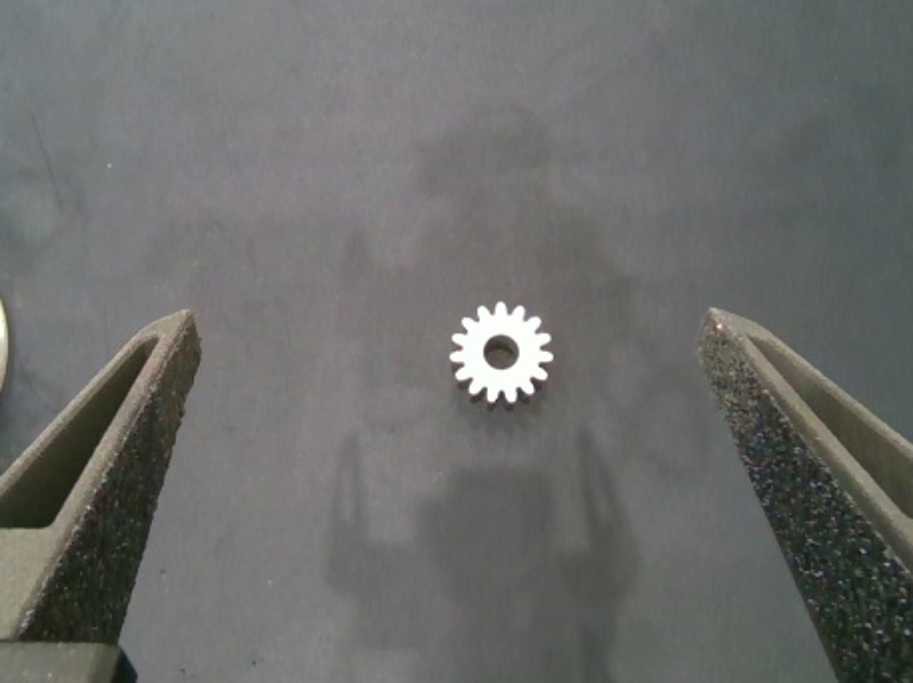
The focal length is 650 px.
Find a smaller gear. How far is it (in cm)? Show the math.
Location: (502, 356)
Edge pixels: (473, 397), (525, 319)
Span in pixels = √((525 − 473)² + (397 − 319)²) = 94 px
True span ≈ 3.9 cm
Distance from the camera = focal length × true span ÷ span in pixels = 650 × 3.9 ÷ 94 = 27.0 cm
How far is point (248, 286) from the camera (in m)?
0.311
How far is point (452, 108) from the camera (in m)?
0.315
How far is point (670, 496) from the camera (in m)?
0.276
